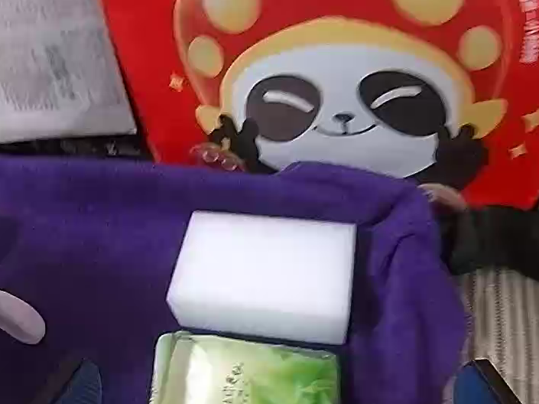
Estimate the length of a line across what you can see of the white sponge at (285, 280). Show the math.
True span ≈ 8.1 cm
Endpoints: (173, 270), (352, 286)
Span in pixels = √((352 - 173)² + (286 - 270)²) = 180 px
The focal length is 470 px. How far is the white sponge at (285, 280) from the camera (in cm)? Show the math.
Distance = focal length × true span / span in pixels = 470 × 8.1 / 180 = 21.1 cm
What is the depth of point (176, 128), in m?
0.244
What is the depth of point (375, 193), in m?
0.218
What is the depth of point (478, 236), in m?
0.229
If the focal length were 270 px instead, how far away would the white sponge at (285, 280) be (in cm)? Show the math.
Distance = focal length × true span / span in pixels = 270 × 8.1 / 180 = 12.2 cm
